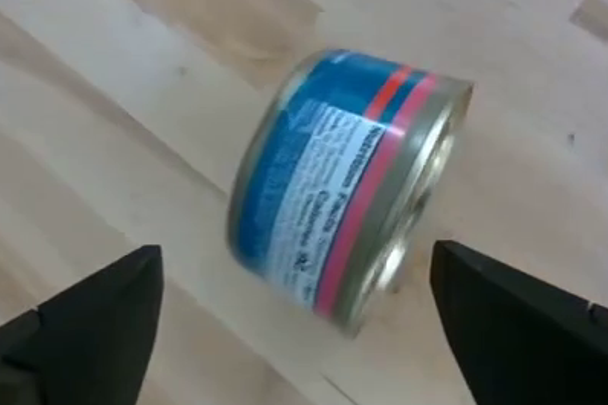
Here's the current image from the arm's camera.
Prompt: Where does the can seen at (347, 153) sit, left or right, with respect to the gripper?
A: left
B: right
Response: B

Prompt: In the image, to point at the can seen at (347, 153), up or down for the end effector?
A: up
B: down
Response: A

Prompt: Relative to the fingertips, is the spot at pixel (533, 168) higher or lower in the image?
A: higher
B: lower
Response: A

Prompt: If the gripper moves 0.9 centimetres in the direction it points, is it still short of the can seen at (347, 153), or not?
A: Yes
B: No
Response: A

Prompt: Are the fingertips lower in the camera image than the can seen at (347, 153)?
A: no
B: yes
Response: B

